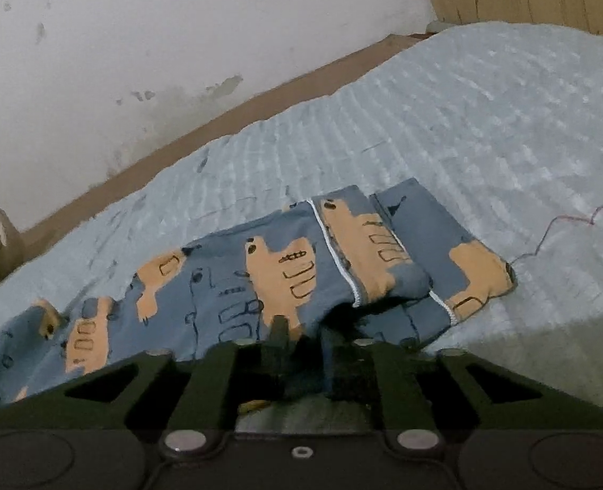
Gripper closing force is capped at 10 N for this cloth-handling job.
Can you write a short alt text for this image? A robot gripper reaches toward a blue-grey cloth with orange animal shapes, lying on a pale quilted bed cover.
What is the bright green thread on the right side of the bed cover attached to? The thread there is red, not green.
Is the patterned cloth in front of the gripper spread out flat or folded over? Folded over at one end.
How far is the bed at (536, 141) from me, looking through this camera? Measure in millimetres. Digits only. 215
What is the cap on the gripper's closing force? 10 N
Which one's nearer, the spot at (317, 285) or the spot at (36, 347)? spot at (317, 285)
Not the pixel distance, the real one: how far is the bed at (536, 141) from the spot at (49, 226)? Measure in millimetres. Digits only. 1631
